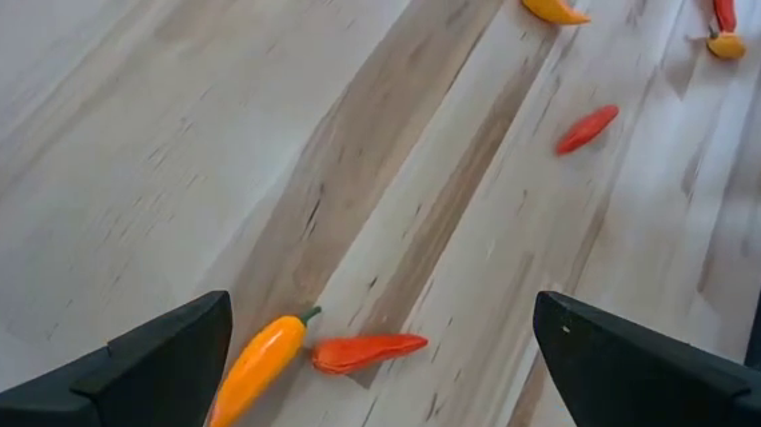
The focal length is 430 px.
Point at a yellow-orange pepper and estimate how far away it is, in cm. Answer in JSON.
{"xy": [263, 359], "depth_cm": 16.1}
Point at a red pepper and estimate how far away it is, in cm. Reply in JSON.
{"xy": [588, 128], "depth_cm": 26.6}
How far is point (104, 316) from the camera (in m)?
0.147
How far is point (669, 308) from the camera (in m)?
0.313
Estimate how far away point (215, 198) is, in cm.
16.7
